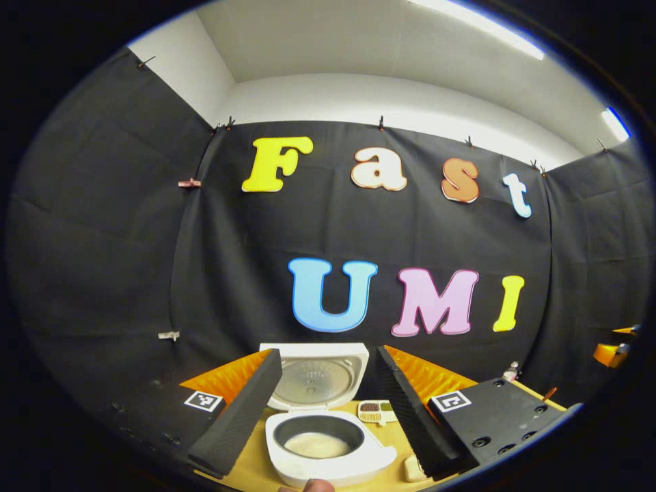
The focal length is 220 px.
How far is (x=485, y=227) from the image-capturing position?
759 mm

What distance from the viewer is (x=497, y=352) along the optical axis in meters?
0.58

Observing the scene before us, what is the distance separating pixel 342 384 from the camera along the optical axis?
42.8 cm

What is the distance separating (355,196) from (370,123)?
1.790 ft

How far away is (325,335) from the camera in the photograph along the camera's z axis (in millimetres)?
767

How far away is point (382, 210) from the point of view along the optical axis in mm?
853

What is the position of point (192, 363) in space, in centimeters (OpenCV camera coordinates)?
(-60.1, 58.5, 69.3)

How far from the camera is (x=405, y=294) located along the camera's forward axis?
2.523 feet

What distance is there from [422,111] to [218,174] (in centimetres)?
126.1

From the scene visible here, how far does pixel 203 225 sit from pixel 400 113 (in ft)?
4.11

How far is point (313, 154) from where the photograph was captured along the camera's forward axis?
91.2cm

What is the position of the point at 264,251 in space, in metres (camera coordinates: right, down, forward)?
(-0.248, 0.022, 0.820)

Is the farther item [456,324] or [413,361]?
[456,324]

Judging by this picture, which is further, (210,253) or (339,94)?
(339,94)

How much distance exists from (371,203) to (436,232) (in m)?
0.30

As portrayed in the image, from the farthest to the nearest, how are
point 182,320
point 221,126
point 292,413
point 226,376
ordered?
point 221,126
point 182,320
point 292,413
point 226,376

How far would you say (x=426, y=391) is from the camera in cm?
7.4

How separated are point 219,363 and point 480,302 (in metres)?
1.12

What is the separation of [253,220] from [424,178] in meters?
0.77

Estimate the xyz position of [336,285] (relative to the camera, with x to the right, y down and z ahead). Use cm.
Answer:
(3.2, 16.5, 79.7)

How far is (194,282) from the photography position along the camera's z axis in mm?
781

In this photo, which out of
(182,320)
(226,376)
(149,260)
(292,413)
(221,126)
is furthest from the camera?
(221,126)

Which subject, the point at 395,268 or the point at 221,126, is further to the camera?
the point at 221,126
